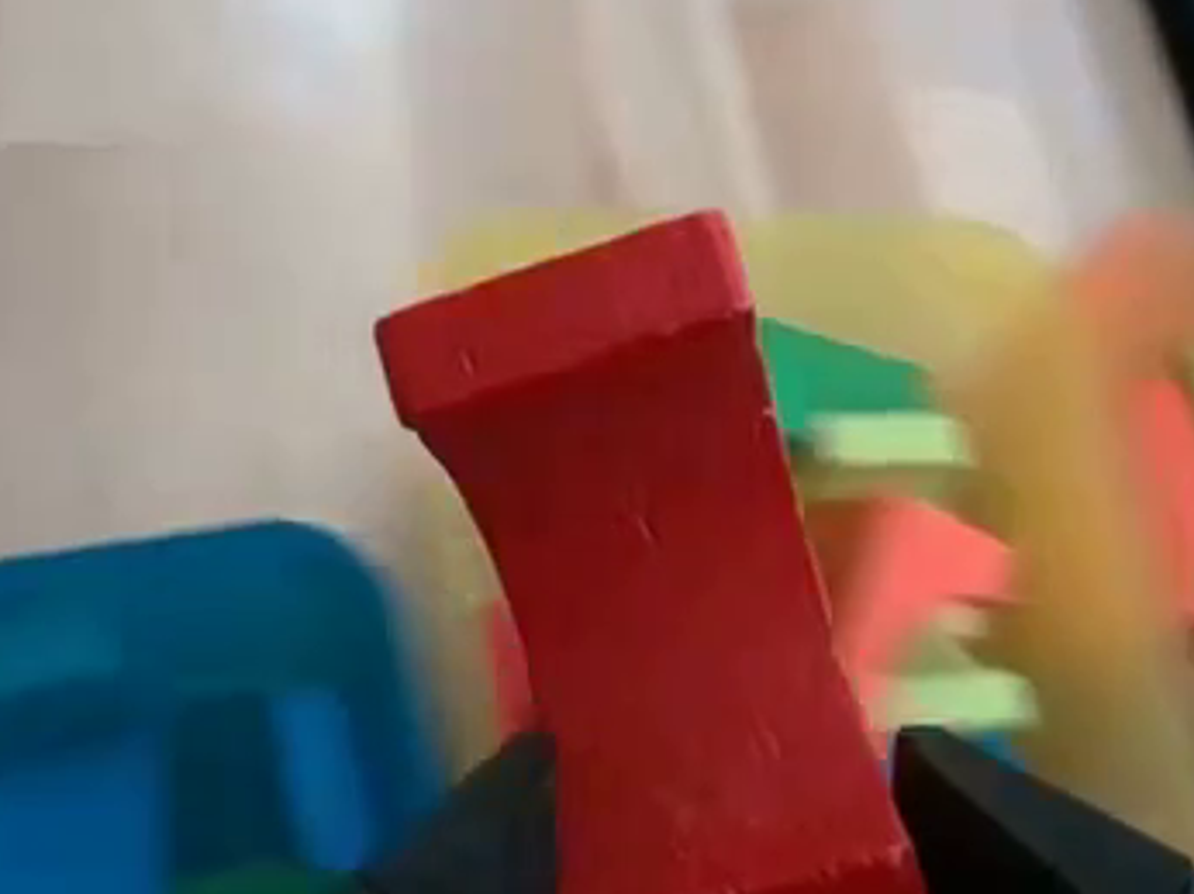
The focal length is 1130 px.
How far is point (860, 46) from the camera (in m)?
0.32
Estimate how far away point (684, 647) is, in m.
0.09
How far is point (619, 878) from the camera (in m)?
0.09
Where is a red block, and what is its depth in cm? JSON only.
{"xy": [664, 609], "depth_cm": 9.4}
